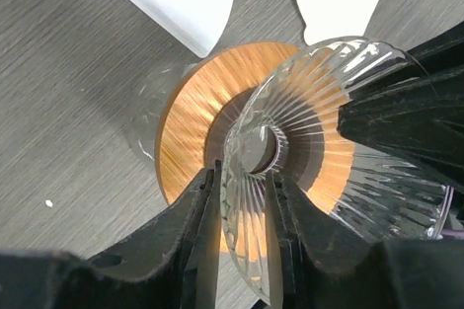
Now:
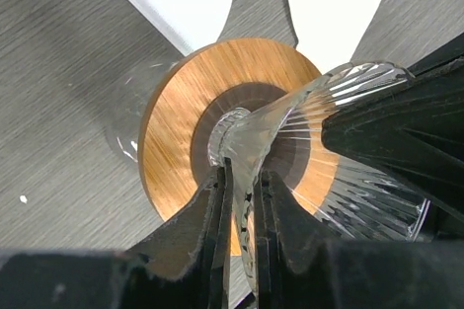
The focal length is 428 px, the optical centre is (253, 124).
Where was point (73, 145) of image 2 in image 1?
[91, 148]
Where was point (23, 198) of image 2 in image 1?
[48, 203]
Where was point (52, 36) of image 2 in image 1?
[61, 44]
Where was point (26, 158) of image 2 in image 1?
[47, 164]
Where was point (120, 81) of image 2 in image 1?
[131, 82]
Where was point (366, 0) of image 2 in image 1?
out of view
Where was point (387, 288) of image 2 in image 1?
on the gripper
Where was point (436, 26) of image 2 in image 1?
out of view
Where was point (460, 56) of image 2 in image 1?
moved
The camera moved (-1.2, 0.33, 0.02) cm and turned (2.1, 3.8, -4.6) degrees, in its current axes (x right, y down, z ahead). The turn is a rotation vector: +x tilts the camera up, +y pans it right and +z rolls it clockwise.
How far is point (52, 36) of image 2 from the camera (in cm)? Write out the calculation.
Match in image 1: (61, 44)
Lens distortion: small
Without the rotation = (61, 44) rotated by (-2.1, -3.8, 4.6) degrees = (34, 41)
Disparity in x = 34 − 52 = -18 px
Pixels from centre = 34 − 253 = -219 px
Depth = (focal length × move right − pixels from centre × move ahead) / disparity = (428 × (-1.2) − (-219) × 0.02) / (-18) = (-513.6 − (-4.38)) / (-18) = -509.22 / (-18) = 28.3 cm
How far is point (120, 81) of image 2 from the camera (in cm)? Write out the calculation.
Match in image 1: (131, 82)
Lens distortion: small
Without the rotation = (131, 82) rotated by (-2.1, -3.8, 4.6) degrees = (103, 86)
Disparity in x = 103 − 120 = -17 px
Pixels from centre = 103 − 253 = -150 px
Depth = (focal length × move right − pixels from centre × move ahead) / disparity = (428 × (-1.2) − (-150) × 0.02) / (-17) = (-513.6 − (-3)) / (-17) = -510.6 / (-17) = 30.0 cm
